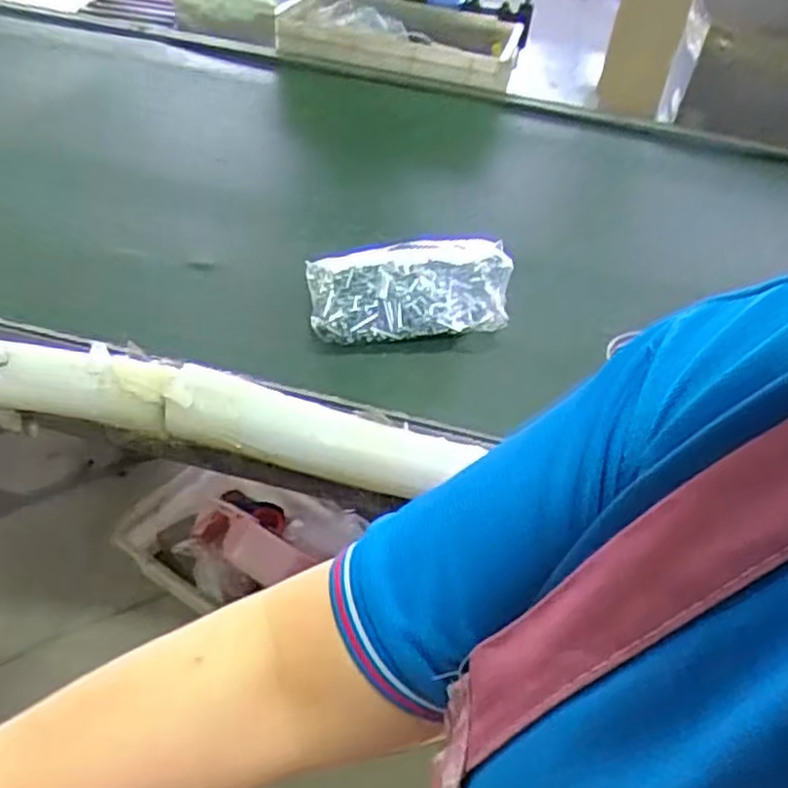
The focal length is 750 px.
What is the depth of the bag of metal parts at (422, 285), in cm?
101.8
